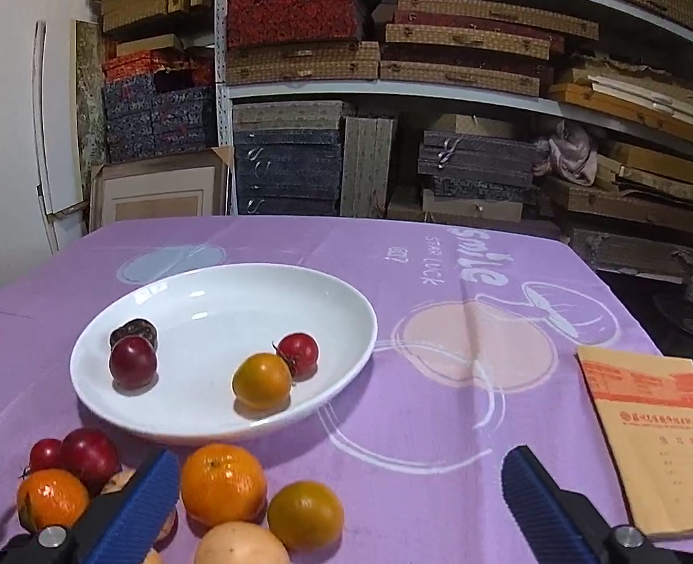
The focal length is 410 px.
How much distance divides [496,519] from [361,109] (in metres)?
1.450

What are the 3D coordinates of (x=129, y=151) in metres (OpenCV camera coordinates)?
(-0.926, -0.597, 1.523)

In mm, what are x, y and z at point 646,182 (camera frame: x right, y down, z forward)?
(999, -375, 1067)

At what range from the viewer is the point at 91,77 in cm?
134.2

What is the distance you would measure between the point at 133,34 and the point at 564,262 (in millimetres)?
1895

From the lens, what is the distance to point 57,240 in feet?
4.459

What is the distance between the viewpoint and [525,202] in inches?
52.58

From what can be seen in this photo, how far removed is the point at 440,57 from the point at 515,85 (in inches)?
10.27

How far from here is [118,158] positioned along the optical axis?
153.9 centimetres

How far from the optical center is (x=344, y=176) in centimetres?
142.6

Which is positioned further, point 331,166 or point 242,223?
point 331,166

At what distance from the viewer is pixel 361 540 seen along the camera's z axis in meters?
0.185

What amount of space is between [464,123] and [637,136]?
2.150 ft

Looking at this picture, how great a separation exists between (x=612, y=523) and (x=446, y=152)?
128.7 cm

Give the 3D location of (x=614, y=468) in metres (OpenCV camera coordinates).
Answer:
(0.193, 0.124, 0.219)

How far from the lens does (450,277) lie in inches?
19.99

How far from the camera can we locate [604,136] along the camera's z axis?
1254mm

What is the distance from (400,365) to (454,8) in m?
1.342

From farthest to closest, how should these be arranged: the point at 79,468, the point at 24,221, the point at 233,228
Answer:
the point at 24,221
the point at 233,228
the point at 79,468

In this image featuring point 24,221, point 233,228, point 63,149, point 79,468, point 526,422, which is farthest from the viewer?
point 63,149

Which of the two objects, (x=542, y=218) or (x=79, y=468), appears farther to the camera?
(x=542, y=218)

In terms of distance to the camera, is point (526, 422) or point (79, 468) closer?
point (79, 468)

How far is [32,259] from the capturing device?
123.7cm
